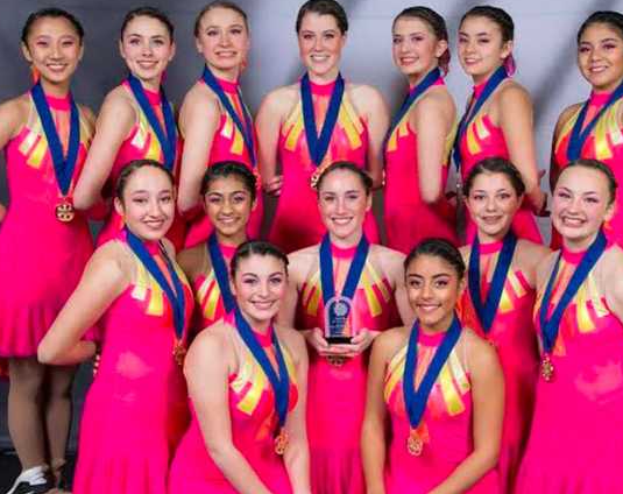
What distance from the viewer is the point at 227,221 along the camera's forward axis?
3.78 m

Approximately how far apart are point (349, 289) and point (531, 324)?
0.60 meters

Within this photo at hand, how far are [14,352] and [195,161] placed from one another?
0.92 m

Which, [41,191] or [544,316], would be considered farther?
[41,191]

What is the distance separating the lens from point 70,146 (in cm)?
412

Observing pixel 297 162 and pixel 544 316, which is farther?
pixel 297 162

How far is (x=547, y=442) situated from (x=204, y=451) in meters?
1.05

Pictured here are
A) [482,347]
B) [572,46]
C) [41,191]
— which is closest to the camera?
[482,347]

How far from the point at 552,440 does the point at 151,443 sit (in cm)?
123

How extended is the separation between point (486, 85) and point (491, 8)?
0.90ft

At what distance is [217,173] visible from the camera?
3.80m

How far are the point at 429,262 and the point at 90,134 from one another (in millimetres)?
1451

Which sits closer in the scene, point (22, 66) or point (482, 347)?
point (482, 347)

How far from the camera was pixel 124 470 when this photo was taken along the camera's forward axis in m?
3.56

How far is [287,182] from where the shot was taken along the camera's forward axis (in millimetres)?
4228

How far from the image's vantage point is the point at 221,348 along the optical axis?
342 centimetres

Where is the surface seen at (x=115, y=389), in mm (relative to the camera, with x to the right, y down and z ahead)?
(-609, 444, 3586)

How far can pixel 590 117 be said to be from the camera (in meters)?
3.91

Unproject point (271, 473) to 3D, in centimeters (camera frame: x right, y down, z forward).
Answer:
(-12, 70, 353)

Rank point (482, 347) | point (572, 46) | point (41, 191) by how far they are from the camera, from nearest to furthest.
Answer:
1. point (482, 347)
2. point (41, 191)
3. point (572, 46)

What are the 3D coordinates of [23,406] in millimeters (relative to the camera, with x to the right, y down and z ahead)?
(-1032, 571, 4143)

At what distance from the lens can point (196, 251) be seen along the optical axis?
391 centimetres

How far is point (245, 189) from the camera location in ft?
12.5
